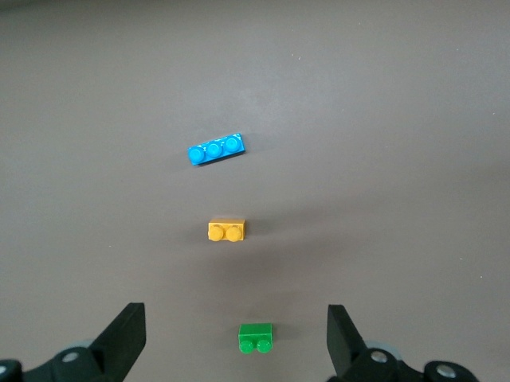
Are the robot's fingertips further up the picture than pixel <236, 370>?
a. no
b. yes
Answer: b.
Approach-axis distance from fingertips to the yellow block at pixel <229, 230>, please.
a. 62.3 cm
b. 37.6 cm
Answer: b.
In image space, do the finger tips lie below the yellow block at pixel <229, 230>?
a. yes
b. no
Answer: a.
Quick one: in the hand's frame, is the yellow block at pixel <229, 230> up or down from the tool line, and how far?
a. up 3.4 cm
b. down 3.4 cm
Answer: b.
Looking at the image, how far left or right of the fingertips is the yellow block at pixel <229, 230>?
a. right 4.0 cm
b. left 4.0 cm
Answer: b.
